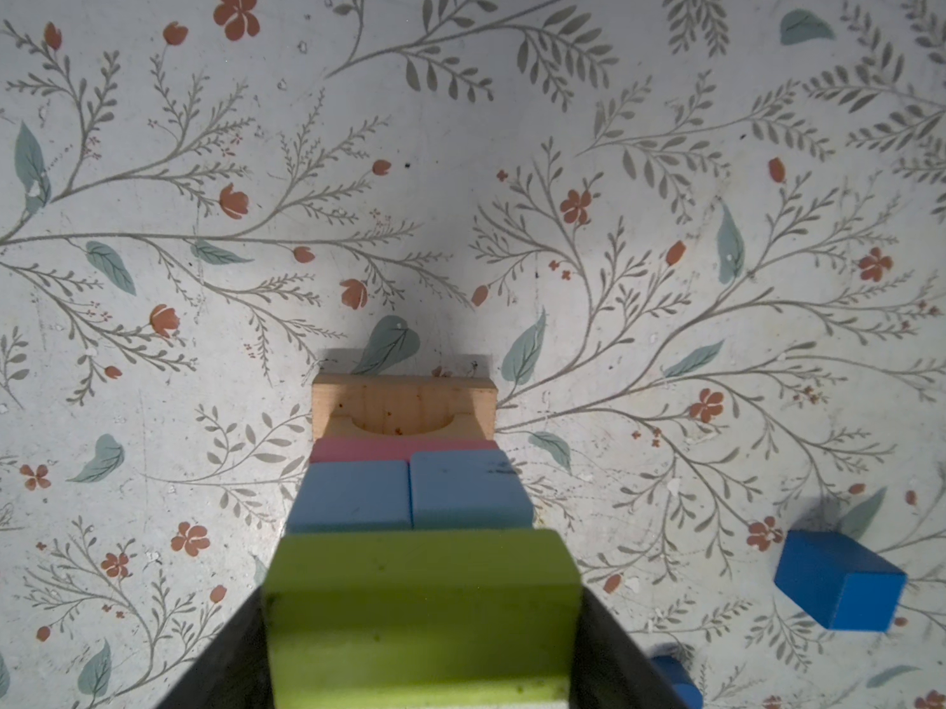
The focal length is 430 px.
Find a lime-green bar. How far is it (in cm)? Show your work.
Location: (407, 619)
Opposite edges: (266, 623), (577, 614)
Size in the image = sqrt((577 - 266)^2 + (623 - 614)^2) = 311 px
Physical size: about 5.9 cm
Distance from the camera = focal length * physical size / size in the image = 430 * 5.9 / 311 = 8.2 cm
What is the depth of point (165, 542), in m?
0.195
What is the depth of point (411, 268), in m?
0.176
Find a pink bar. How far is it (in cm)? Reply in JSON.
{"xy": [335, 447], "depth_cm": 13.5}
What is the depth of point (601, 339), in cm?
18.8
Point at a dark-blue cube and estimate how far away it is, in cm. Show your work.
Location: (835, 577)
Opposite edges: (821, 625), (854, 540)
Size in the image = sqrt((854 - 821)^2 + (625 - 540)^2) = 91 px
Physical size: about 4.3 cm
Distance from the camera = focal length * physical size / size in the image = 430 * 4.3 / 91 = 20.3 cm
